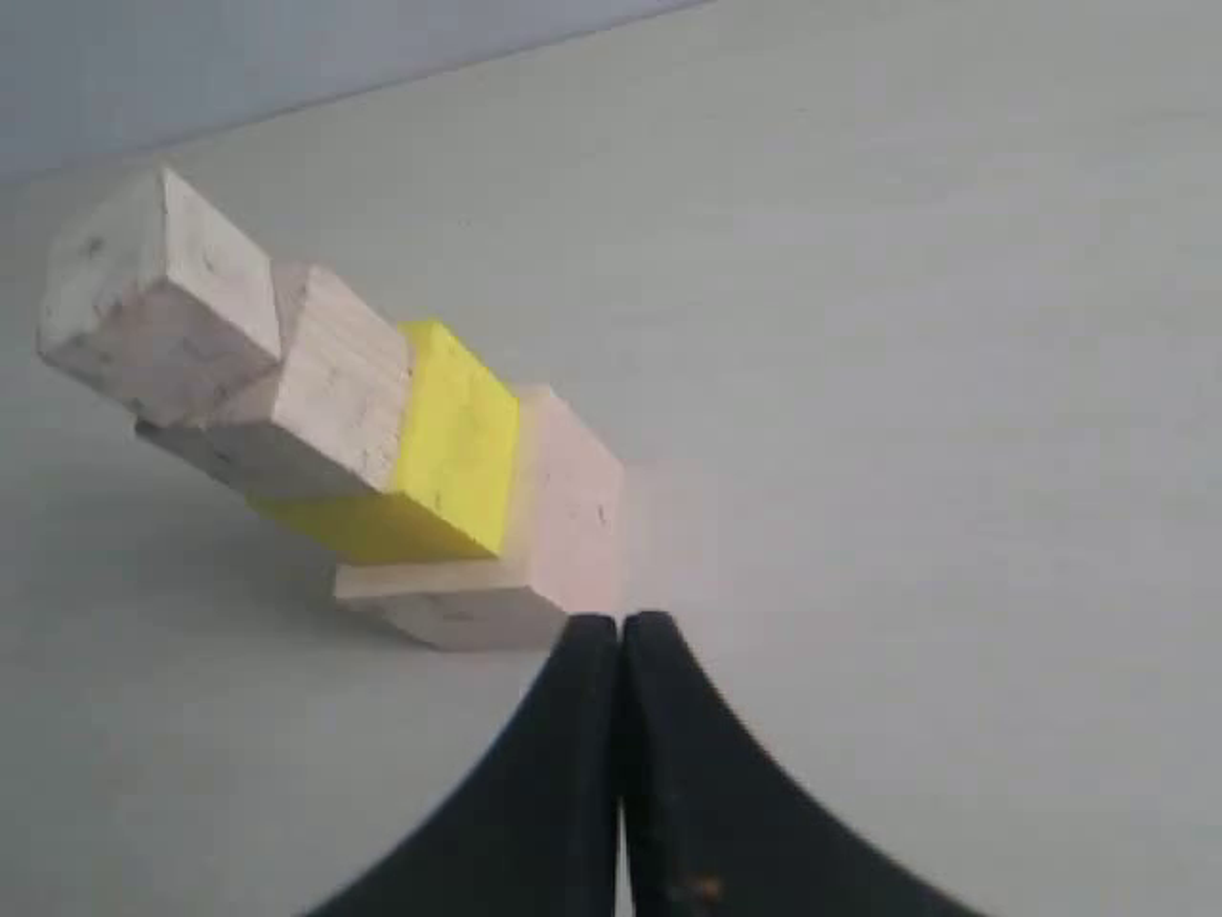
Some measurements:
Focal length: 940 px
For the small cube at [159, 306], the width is 5.9 cm.
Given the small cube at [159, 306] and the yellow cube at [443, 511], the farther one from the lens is the yellow cube.
